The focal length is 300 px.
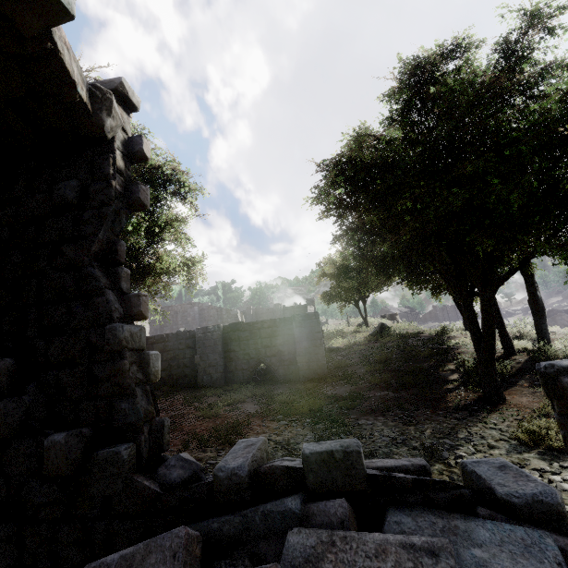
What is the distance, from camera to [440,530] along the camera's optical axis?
7.31ft

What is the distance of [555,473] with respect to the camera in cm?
491

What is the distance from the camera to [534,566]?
1890 millimetres

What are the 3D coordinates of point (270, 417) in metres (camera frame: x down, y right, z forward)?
(4.03, -0.42, 8.88)

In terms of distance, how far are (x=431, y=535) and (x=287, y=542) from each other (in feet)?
3.51

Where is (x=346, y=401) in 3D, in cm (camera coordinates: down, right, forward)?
(403, 214, 1012)

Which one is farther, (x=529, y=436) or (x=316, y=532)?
(x=529, y=436)

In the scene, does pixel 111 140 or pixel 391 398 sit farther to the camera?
pixel 391 398

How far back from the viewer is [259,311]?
148 ft

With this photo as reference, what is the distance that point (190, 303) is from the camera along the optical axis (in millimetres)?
36804

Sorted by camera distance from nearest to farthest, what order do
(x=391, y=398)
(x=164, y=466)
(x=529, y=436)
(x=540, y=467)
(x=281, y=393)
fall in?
(x=164, y=466) → (x=540, y=467) → (x=529, y=436) → (x=391, y=398) → (x=281, y=393)

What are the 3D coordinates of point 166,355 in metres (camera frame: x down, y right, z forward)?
(3.70, -6.06, 15.26)

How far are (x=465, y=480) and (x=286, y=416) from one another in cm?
652

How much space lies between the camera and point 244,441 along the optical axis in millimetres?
3429

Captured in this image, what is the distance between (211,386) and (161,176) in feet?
31.5

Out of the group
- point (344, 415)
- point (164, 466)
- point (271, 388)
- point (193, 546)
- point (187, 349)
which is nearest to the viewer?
point (193, 546)

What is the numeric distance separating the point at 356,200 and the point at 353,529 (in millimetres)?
8965

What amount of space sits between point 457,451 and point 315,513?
5.08m

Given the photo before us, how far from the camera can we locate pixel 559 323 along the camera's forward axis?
1697 inches

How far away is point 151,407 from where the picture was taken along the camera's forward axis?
3.54 metres

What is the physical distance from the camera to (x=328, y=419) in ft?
27.9

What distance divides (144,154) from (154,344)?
509 inches

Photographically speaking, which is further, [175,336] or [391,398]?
[175,336]
